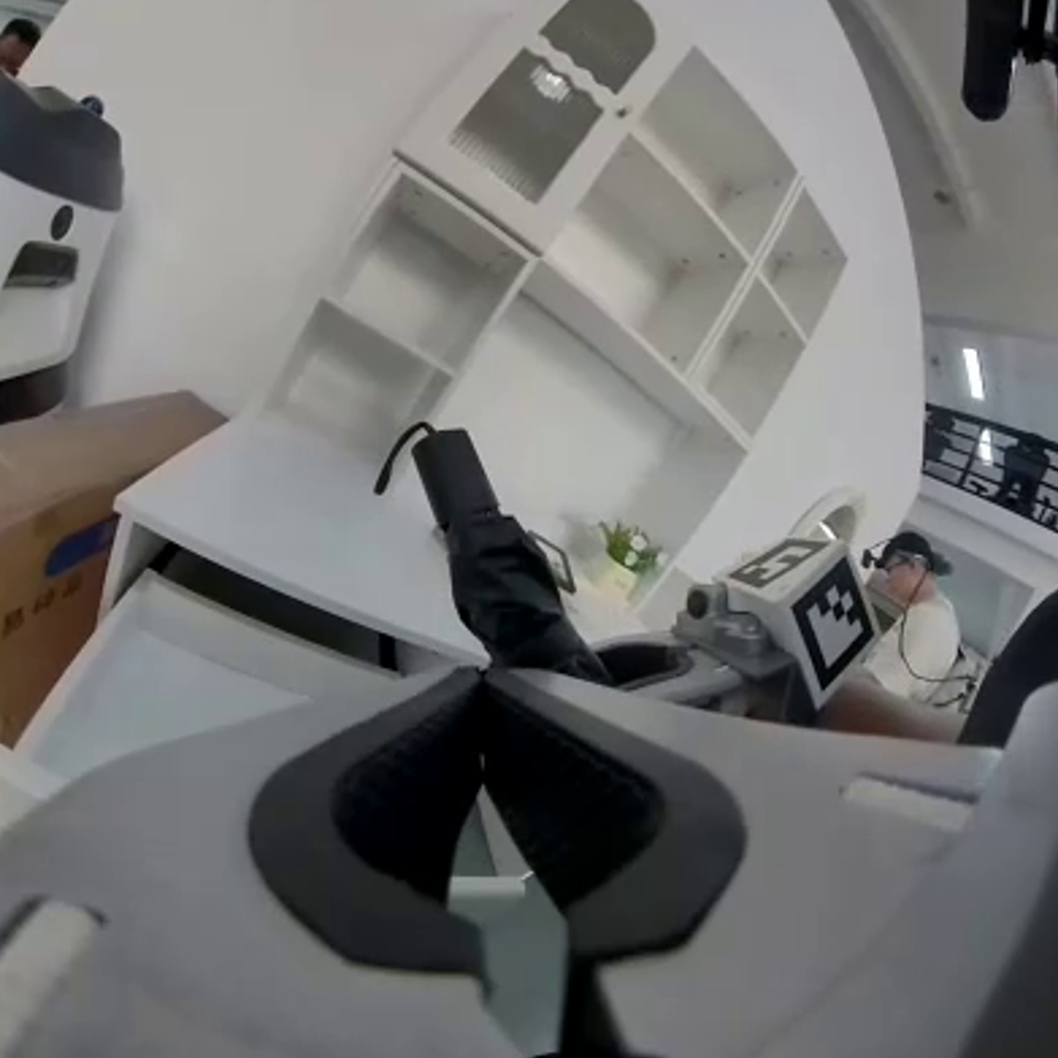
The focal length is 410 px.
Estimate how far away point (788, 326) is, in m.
0.873
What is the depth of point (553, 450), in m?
1.082
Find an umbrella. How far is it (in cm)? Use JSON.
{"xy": [488, 547], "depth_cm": 19.3}
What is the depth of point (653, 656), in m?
0.237
